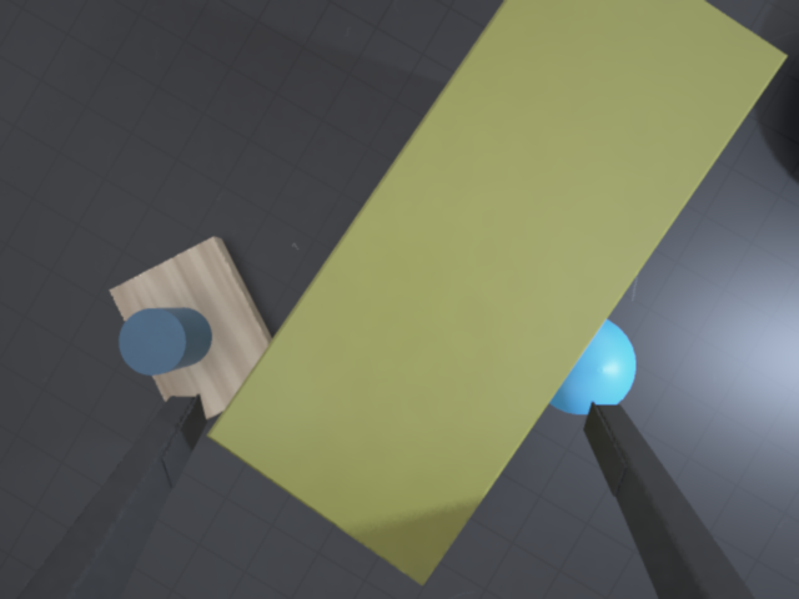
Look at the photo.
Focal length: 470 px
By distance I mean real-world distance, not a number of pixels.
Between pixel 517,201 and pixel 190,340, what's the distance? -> approximately 5.3 in
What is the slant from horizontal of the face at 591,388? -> approximately 22°
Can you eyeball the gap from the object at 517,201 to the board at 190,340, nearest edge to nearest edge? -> approximately 0.2 in
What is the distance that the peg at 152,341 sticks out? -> approximately 0.9 in
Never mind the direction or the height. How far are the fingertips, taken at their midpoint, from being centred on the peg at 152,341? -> approximately 3.7 in
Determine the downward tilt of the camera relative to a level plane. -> approximately 89°
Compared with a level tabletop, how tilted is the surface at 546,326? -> approximately 0°
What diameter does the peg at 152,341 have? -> approximately 1.0 in
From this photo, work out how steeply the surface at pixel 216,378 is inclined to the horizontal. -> approximately 0°
